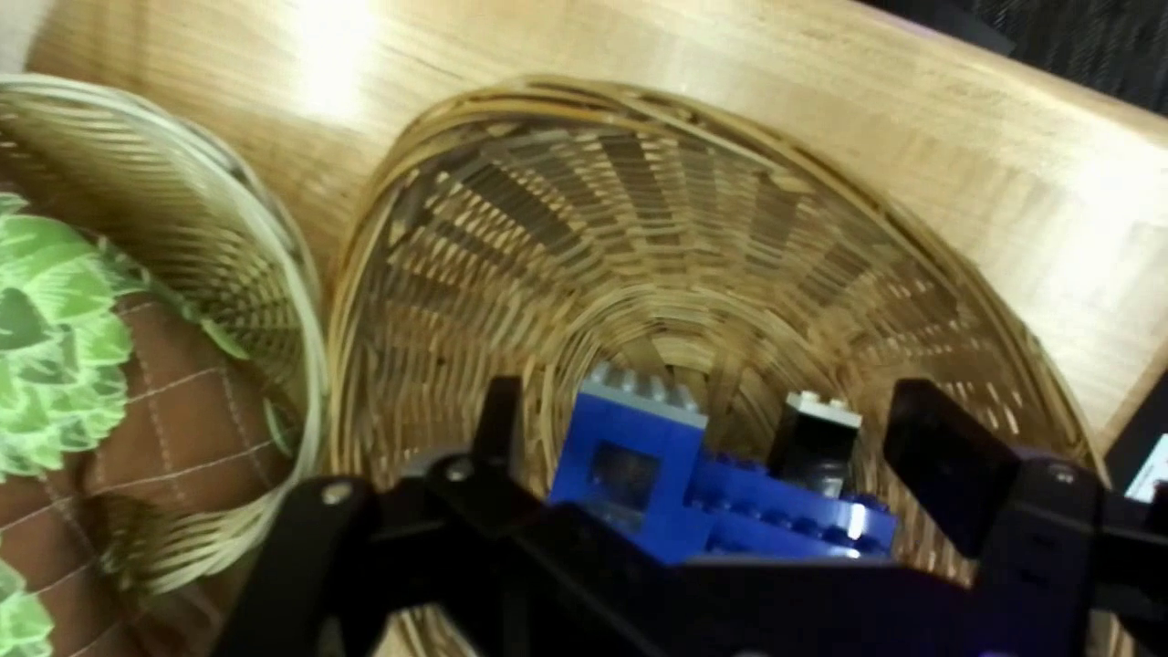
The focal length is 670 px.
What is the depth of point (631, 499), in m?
0.171
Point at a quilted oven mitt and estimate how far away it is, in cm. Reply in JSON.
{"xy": [143, 418], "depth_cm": 18.6}
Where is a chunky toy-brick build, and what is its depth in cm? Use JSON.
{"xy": [695, 505], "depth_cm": 17.1}
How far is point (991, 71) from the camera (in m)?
0.181
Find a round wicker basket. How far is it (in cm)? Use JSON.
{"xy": [602, 224], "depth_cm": 19.3}
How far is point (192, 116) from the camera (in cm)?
23.6
